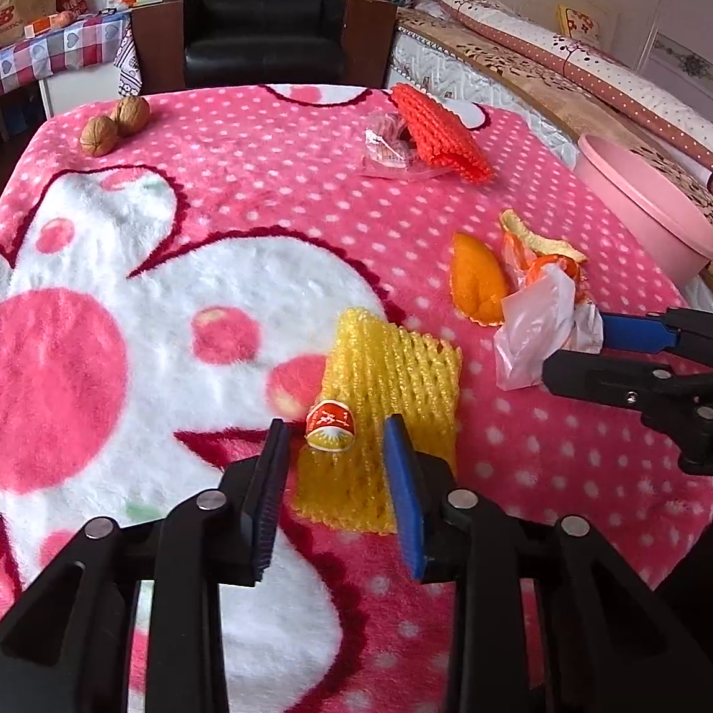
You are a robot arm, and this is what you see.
nearer item, the small red-and-white wrapper at (329,425) vs the pink polka-dot blanket at (225,182) = the small red-and-white wrapper
true distance the pink polka-dot blanket at (225,182) to the small red-and-white wrapper at (329,425) = 175 millimetres
required jaw opening for the small red-and-white wrapper at (329,425) = 16 millimetres
